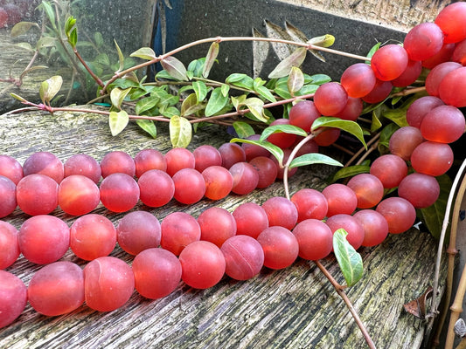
depth of the pointed leaf seen at [347, 257]: 10.4 centimeters
depth of the carnelian agate bead seen at [57, 289]: 9.1 centimeters
depth of the spot at pixel [265, 256]: 10.9 centimeters
depth of the vine stem seen at [226, 39]: 14.3 centimeters
depth of the spot at pixel [342, 35]: 15.7 centimeters
depth of the spot at pixel [253, 293]: 10.7 centimeters
sensor-to-spot at pixel [31, 20] distance: 15.7 centimeters
